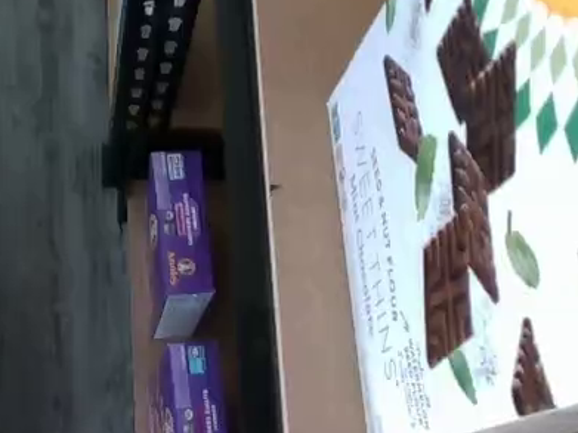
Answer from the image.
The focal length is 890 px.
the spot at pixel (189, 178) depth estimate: 816 mm
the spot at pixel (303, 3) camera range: 377 mm
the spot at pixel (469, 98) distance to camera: 235 mm
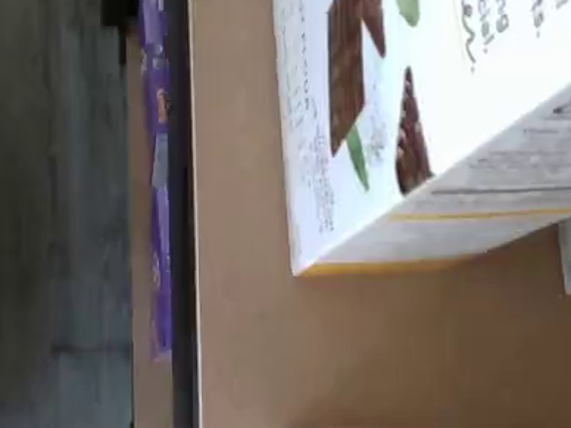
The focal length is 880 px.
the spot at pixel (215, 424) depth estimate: 264 mm
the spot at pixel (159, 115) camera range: 747 mm
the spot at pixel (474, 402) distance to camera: 280 mm
